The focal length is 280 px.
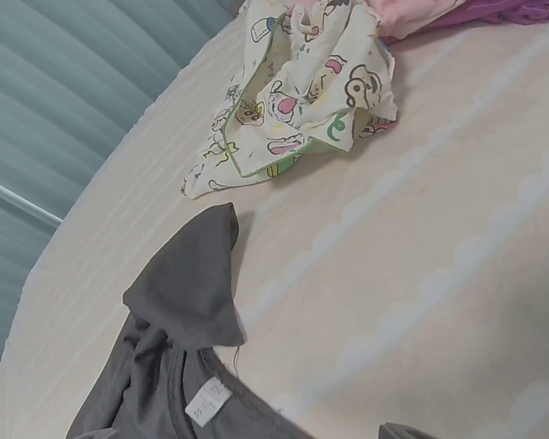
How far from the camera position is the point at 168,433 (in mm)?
162

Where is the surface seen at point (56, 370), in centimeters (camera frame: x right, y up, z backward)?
(-38.3, -24.6, -35.8)

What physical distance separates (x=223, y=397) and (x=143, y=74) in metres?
1.51

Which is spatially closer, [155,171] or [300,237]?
[300,237]

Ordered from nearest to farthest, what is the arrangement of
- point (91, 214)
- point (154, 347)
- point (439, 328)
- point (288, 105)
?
point (439, 328) < point (154, 347) < point (288, 105) < point (91, 214)

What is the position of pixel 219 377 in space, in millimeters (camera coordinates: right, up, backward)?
(-38, -109, -174)

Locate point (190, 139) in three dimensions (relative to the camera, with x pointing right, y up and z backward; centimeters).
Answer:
(-14.4, 14.5, -49.3)

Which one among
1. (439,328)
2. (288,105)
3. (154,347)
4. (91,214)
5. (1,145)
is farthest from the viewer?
(1,145)

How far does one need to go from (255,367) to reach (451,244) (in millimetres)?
145

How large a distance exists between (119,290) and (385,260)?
0.35 m

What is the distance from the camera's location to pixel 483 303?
0.406ft

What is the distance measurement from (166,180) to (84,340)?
11.40 inches

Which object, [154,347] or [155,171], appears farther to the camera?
[155,171]

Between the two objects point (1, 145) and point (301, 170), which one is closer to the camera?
point (301, 170)

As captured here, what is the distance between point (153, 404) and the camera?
186 millimetres

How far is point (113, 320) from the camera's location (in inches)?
12.51

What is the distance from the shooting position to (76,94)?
116.0 cm

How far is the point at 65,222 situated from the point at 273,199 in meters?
1.12

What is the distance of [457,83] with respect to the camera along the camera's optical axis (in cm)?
22.1

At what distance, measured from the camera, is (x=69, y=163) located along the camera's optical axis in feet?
4.22

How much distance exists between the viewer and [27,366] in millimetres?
486

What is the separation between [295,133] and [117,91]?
4.500 ft

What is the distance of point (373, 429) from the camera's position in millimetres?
114
